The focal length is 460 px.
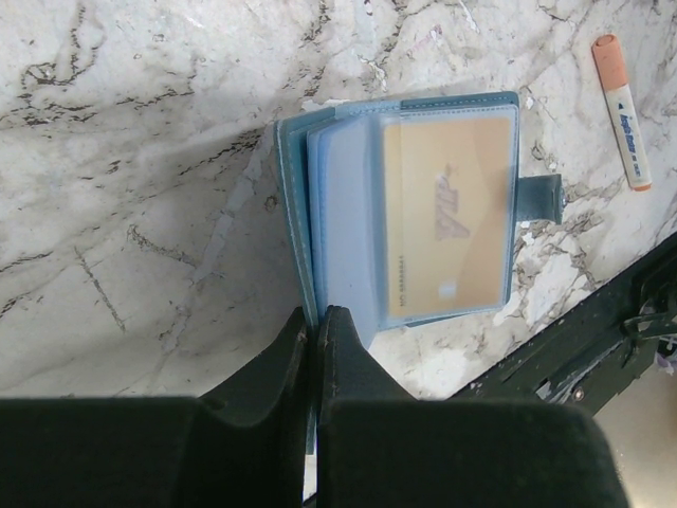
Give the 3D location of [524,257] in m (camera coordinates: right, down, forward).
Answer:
(0.111, 0.002, 0.274)

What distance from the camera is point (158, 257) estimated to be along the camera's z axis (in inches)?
6.02

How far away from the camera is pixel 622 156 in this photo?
307 millimetres

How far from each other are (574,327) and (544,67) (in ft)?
0.625

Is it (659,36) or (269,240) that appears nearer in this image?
(269,240)

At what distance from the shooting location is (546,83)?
0.802ft

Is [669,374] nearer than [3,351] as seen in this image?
No

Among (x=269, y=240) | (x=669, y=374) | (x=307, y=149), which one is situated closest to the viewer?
(x=307, y=149)

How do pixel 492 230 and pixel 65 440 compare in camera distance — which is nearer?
pixel 65 440

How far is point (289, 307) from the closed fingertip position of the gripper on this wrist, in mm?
41

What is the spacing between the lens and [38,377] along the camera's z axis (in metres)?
0.141

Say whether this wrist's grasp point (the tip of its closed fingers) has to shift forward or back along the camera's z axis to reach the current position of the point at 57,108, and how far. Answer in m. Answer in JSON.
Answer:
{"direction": "back", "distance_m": 0.022}

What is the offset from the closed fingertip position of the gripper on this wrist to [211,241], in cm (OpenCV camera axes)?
(-3.9, -2.5, 1.3)

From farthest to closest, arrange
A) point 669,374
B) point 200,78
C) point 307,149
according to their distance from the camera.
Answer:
1. point 669,374
2. point 200,78
3. point 307,149

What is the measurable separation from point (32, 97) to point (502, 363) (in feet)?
0.901

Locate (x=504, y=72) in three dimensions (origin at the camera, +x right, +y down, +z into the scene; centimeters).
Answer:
(8.1, -8.9, 22.4)

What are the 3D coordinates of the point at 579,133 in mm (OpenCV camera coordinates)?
(145, -72, 275)

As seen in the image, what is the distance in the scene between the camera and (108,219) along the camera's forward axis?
14.2 centimetres

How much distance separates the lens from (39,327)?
0.138 meters

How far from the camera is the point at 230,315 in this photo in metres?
0.173

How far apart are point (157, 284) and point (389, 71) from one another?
0.400 feet

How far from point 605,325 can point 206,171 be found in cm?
34.1

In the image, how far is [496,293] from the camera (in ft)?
0.674

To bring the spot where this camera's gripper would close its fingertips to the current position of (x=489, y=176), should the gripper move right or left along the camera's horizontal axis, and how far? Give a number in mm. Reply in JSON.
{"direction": "right", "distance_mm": 66}

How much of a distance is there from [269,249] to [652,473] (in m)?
0.588

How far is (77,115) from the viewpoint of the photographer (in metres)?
0.130
